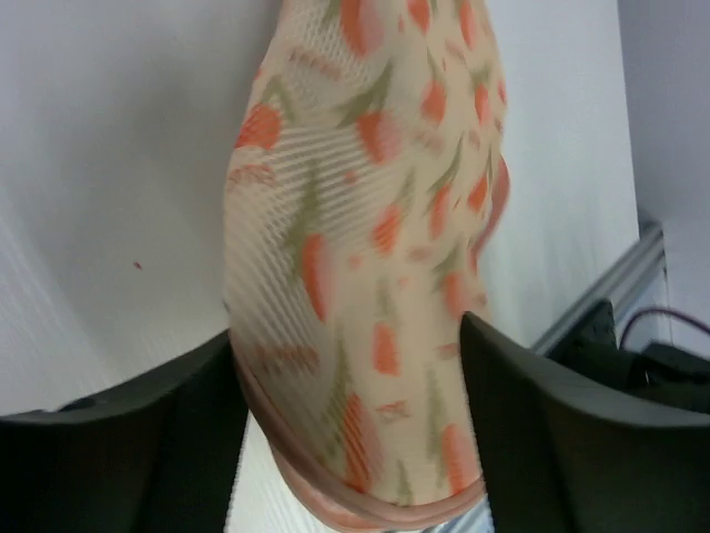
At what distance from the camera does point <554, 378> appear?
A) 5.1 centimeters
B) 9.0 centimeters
B

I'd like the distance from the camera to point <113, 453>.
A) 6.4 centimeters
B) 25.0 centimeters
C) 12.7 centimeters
A

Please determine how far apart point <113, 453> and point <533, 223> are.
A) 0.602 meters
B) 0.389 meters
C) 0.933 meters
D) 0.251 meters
B

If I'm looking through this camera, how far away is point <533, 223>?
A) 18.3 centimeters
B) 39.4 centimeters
B

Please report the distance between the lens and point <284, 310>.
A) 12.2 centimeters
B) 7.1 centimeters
A

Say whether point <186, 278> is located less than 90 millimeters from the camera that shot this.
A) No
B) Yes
A

